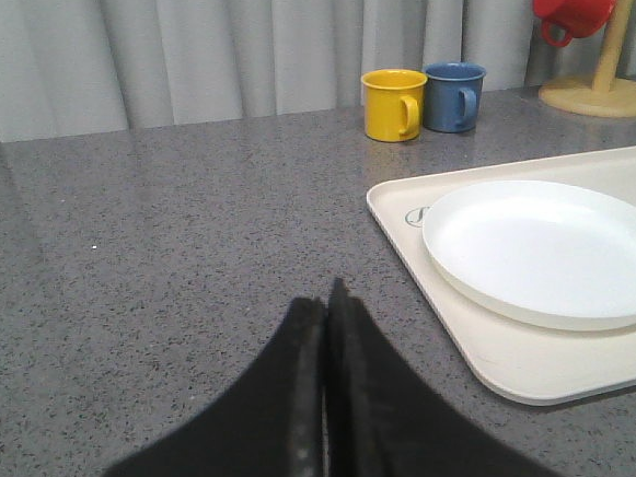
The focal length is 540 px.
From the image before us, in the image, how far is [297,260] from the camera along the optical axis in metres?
0.428

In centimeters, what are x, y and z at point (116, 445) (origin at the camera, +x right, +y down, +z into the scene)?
(-10.6, 10.9, 29.3)

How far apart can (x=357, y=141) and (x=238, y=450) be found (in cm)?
59.5

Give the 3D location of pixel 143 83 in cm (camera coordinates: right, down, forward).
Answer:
(-22.3, -19.9, 68.8)

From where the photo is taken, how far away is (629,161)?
1.828 feet

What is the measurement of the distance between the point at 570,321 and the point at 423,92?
1.181 ft

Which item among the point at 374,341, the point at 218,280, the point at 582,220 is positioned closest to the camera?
the point at 374,341

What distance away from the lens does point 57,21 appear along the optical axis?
0.616 meters

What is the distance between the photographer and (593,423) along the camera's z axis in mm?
289

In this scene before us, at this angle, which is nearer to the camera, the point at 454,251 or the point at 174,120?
the point at 454,251

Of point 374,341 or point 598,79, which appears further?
point 598,79

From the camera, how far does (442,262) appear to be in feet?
1.356

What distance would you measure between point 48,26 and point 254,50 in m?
0.238

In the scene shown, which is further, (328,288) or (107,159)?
(107,159)

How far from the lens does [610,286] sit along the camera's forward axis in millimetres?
379

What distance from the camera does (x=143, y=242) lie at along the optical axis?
46.2cm

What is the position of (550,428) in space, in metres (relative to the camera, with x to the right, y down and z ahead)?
(0.123, 0.100, 0.288)

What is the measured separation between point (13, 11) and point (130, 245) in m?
0.350

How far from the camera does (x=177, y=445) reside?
2.54 inches

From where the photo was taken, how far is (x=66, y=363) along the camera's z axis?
345 millimetres

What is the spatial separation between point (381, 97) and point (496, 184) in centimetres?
18.7

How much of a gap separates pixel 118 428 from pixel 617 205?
403 mm

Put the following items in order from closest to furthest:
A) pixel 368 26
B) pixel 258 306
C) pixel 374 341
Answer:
pixel 374 341 < pixel 258 306 < pixel 368 26
